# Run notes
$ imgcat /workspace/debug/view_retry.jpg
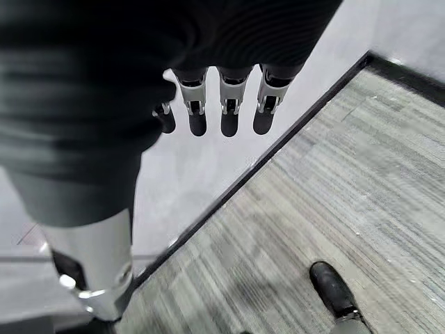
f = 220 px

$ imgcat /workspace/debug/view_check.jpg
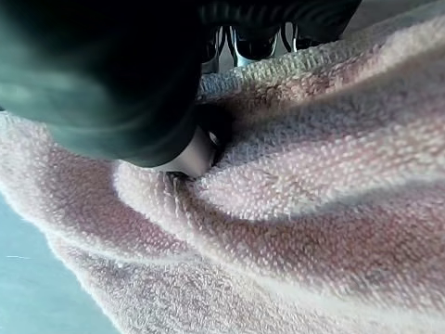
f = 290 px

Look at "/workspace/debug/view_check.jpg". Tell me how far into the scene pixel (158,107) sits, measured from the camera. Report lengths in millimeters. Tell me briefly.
The range from the camera to pixel (158,107) is 65 mm.
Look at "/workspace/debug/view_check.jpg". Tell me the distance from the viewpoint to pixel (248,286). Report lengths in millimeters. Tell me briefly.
The range from the camera to pixel (248,286) is 112 mm.
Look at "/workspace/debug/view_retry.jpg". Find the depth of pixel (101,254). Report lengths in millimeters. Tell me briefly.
Pixel (101,254) lies at roughly 67 mm from the camera.
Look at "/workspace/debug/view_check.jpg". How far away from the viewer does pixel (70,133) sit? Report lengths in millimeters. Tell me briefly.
The distance between the lens and pixel (70,133) is 66 mm.
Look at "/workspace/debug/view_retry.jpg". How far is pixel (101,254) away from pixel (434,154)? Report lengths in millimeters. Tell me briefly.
Between pixel (101,254) and pixel (434,154), the distance is 780 mm.
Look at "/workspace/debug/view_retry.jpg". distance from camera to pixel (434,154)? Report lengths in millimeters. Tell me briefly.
The distance from the camera to pixel (434,154) is 554 mm.
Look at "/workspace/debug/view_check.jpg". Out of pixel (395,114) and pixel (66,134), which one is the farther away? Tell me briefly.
Seen from the camera, of pixel (395,114) and pixel (66,134) the further one is pixel (395,114).
